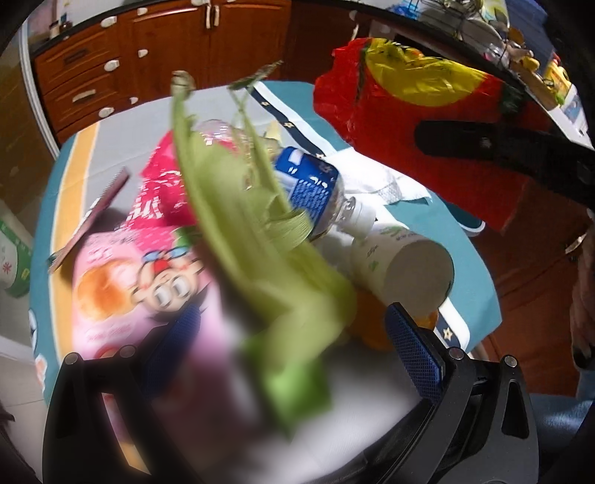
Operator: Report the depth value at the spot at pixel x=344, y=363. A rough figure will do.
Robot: 17 cm
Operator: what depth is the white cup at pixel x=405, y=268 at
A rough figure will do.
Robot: 13 cm
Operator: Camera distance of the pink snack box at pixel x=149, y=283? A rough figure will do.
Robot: 13 cm
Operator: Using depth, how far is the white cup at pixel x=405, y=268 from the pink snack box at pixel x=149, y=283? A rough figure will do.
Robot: 16 cm
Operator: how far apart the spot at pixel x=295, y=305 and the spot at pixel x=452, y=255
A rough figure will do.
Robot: 26 cm
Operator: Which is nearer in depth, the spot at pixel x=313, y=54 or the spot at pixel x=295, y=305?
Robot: the spot at pixel x=295, y=305
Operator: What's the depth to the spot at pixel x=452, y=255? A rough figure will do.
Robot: 25 cm
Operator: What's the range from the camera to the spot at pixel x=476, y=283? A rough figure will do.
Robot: 24 cm
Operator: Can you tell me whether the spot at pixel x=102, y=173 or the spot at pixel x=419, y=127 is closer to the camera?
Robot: the spot at pixel x=419, y=127
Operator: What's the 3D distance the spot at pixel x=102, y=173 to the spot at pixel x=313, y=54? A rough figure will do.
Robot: 102 cm
